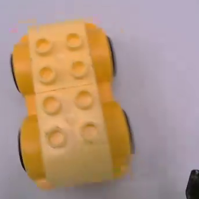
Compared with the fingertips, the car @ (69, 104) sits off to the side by 0.4 centimeters left.
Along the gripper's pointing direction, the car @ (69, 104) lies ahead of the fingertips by 2.9 centimeters.
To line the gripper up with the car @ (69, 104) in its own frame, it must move 2.2 centimeters up.
